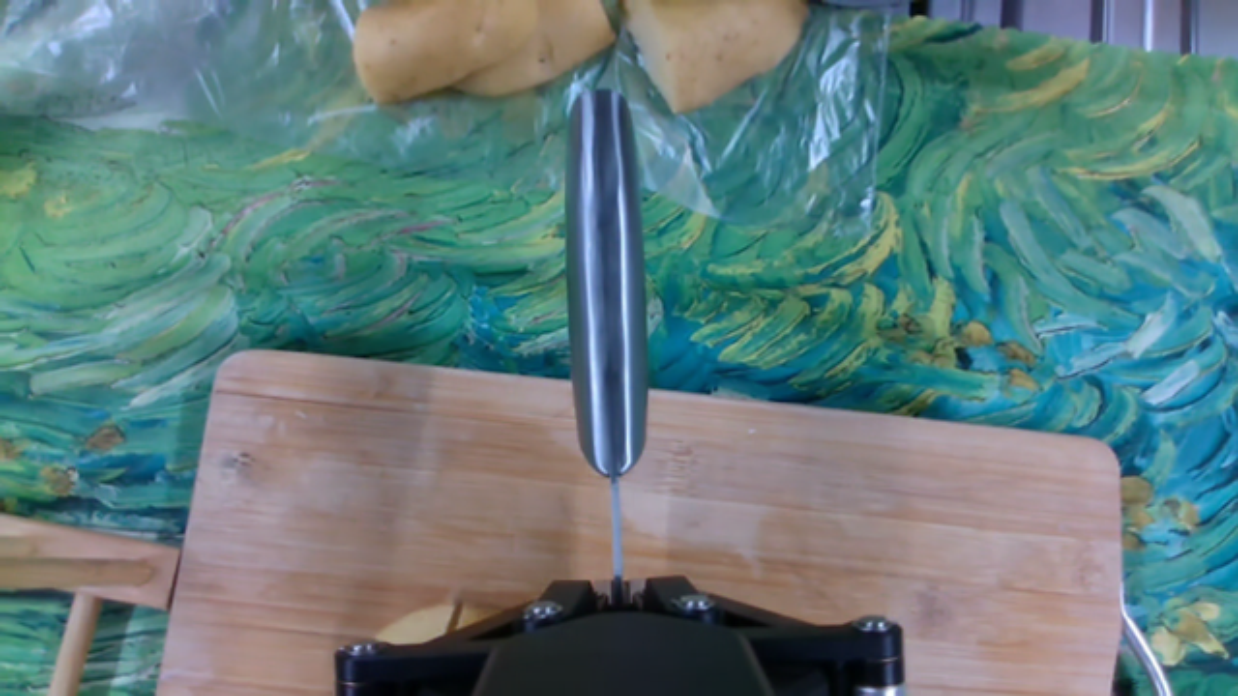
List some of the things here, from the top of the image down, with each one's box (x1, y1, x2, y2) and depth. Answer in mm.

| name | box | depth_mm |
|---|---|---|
| potato | [625, 0, 809, 114] | 354 |
| potato | [354, 0, 538, 104] | 346 |
| potato | [457, 0, 615, 97] | 356 |
| clear plastic bag | [0, 0, 890, 224] | 366 |
| wooden cutting board | [159, 352, 1122, 696] | 315 |
| wooden utensil | [0, 514, 180, 696] | 308 |

